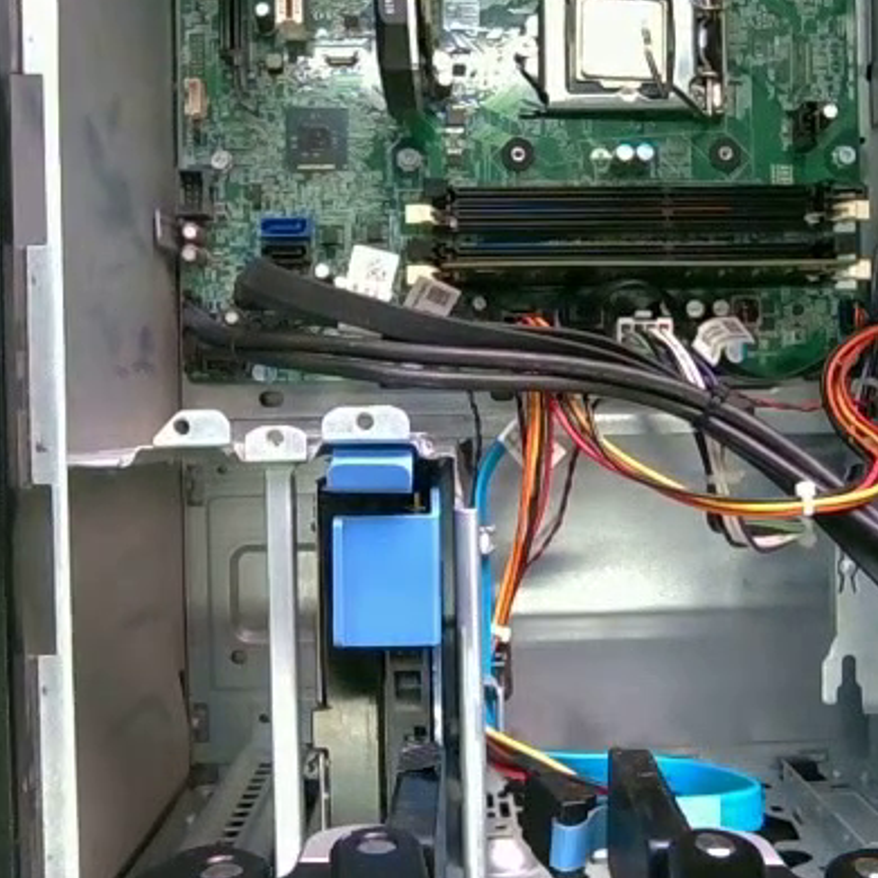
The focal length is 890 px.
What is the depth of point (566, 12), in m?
0.311
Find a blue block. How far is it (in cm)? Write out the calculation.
Pixel: (383, 552)
Edges: (386, 516), (386, 647)
Apparent size = 647 - 516 = 131 px
Physical size ~ 2.6 cm
Distance = focal length * physical size / apparent size = 890 * 2.6 / 131 = 17.7 cm
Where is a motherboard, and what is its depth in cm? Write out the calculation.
Pixel: (473, 95)
Edges: (181, 123), (861, 127)
Apparent size = sqrt((861 - 181)**2 + (127 - 123)**2) = 680 px
Physical size ~ 24.4 cm
Distance = focal length * physical size / apparent size = 890 * 24.4 / 680 = 31.9 cm
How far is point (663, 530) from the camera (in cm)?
33.6
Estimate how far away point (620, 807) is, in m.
0.139
